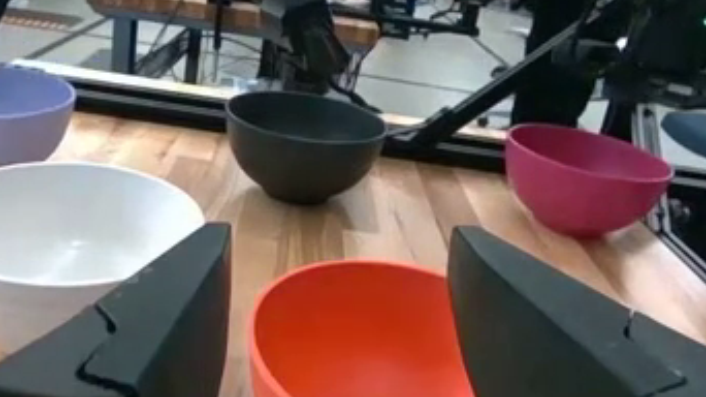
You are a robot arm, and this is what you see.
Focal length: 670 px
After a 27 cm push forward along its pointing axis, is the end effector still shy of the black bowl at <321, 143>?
yep
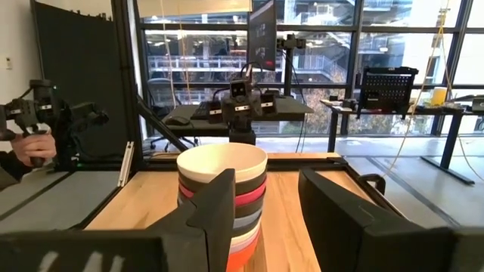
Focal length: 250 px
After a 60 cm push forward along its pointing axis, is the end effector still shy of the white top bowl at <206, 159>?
nope
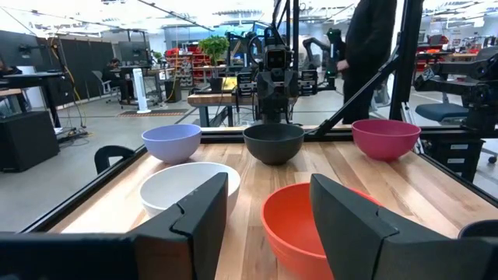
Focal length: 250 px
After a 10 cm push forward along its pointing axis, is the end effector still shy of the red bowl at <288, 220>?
yep
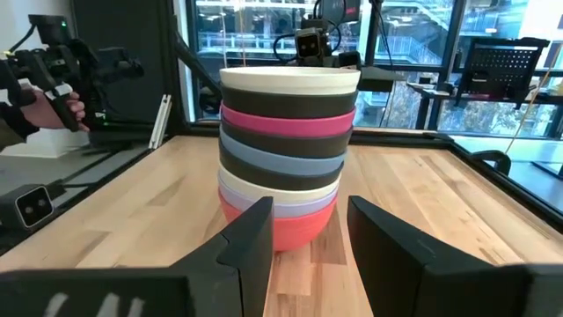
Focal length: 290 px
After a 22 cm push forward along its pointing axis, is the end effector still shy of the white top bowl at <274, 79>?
nope
